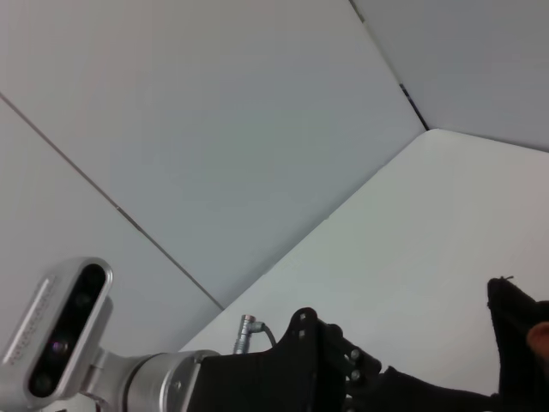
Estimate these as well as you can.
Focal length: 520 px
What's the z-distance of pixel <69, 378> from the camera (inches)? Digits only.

10.4

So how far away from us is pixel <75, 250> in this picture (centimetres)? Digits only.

64.7

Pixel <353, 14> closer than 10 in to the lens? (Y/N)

N

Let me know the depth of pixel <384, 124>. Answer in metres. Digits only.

0.750

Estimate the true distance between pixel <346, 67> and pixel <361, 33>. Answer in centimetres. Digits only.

4.7

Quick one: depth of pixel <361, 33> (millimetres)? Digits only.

693

